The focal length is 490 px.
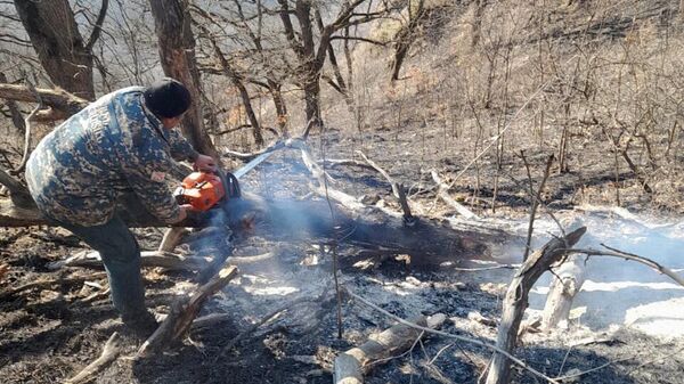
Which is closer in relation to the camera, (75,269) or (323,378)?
(323,378)

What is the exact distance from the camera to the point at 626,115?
5906mm

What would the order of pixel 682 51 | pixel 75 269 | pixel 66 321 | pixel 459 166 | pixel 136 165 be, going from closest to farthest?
pixel 136 165
pixel 66 321
pixel 75 269
pixel 682 51
pixel 459 166

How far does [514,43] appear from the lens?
8039mm

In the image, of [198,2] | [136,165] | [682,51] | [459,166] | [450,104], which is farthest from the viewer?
[198,2]

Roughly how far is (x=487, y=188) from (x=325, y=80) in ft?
26.7

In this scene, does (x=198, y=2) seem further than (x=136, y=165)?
Yes

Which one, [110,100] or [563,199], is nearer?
[110,100]

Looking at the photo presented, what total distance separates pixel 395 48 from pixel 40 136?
9.77 m

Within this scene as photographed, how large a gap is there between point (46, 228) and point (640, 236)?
17.6ft

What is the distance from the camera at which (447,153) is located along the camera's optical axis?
804 cm

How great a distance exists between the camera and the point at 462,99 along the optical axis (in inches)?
371

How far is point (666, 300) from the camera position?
11.5ft

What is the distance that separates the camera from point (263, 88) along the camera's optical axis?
11.7m

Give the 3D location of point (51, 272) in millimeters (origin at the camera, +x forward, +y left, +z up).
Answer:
(4094, 2444, -682)

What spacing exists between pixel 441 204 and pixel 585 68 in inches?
85.0

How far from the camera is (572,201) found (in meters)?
5.43

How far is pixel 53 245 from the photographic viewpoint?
455 cm

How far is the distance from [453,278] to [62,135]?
3.13m

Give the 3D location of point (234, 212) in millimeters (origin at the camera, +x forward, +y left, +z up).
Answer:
(3299, 731, -139)

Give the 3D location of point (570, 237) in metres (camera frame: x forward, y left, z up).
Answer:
(2.32, -1.09, -0.22)

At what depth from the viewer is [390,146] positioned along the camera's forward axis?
361 inches

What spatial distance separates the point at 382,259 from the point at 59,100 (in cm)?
333
